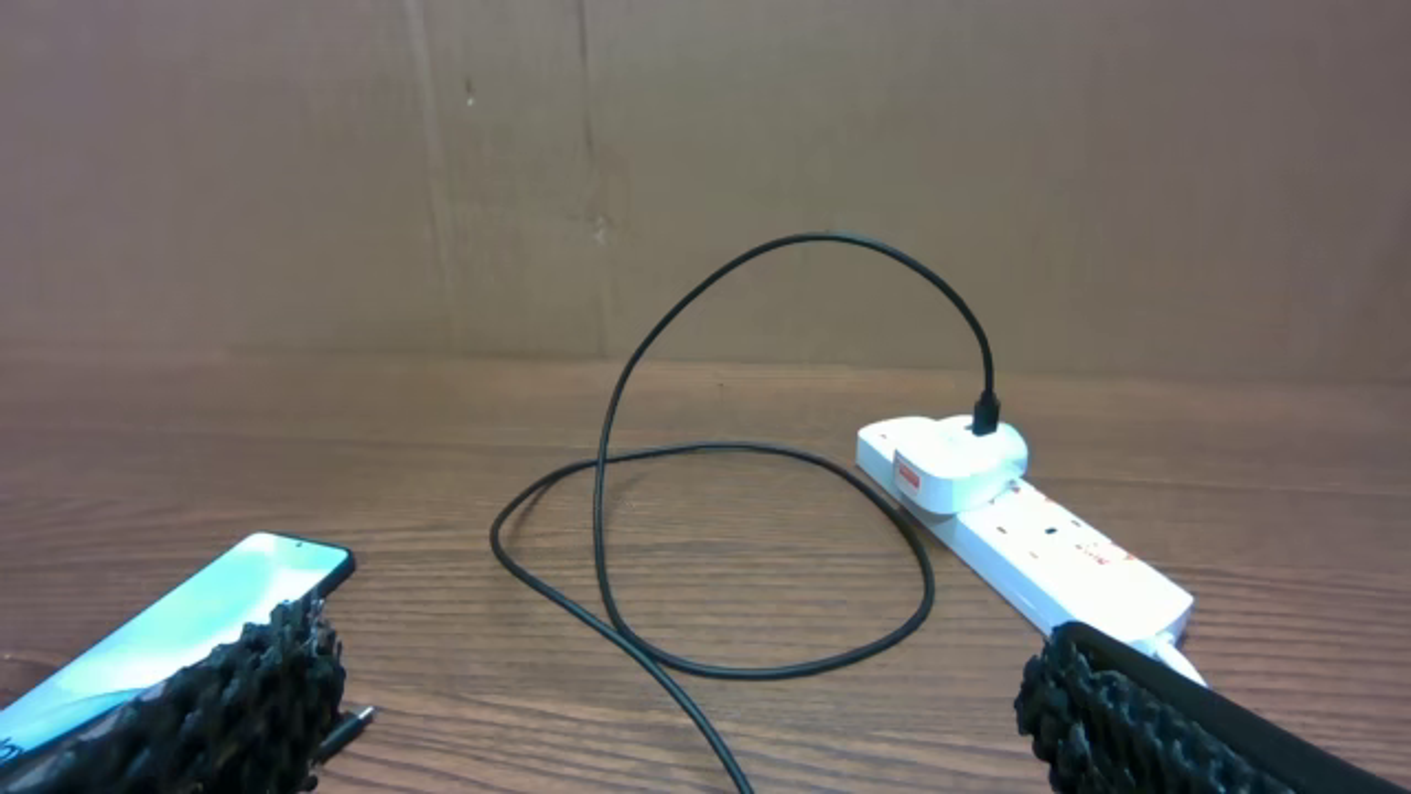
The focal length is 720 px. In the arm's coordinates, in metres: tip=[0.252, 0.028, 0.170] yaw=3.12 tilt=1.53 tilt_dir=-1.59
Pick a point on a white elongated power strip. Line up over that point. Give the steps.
White elongated power strip: pixel (1061, 572)
Going straight down, the gripper lands: below the picture
Gap right in the picture: about 0.166 m
Gap up in the picture: about 0.194 m
Picture right, in the arm's axes = (cos(yaw), sin(yaw)) = (cos(3.12), sin(3.12)) = (-1.000, 0.022)
Picture up, in the arm's axes = (-sin(yaw), cos(yaw)) = (-0.022, -1.000)
Move = gap right * picture right + gap up * picture up = 0.166 * (-1.000, 0.022) + 0.194 * (-0.022, -1.000) = (-0.170, -0.190) m
Target = tip + move = (0.252, 0.028) + (-0.170, -0.190) = (0.082, -0.162) m
Length of the move = sqrt((-0.170)^2 + (-0.190)^2) = 0.255 m
Lined up already (within 0.02 m)? 0.255 >= 0.02, so no
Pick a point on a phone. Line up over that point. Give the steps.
Phone: pixel (276, 570)
Going straight down, the gripper lands: below the picture
Gap right in the picture: about -0.233 m
Gap up in the picture: about 0.230 m
Picture right, in the arm's axes = (cos(yaw), sin(yaw)) = (cos(3.12), sin(3.12)) = (-1.000, 0.022)
Picture up, in the arm's axes = (-sin(yaw), cos(yaw)) = (-0.022, -1.000)
Move = gap right * picture right + gap up * picture up = -0.233 * (-1.000, 0.022) + 0.230 * (-0.022, -1.000) = (0.228, -0.235) m
Target = tip + move = (0.252, 0.028) + (0.228, -0.235) = (0.480, -0.207) m
Length of the move = sqrt(0.228^2 + (-0.235)^2) = 0.327 m
Lined up already (within 0.02 m)? 0.327 >= 0.02, so no
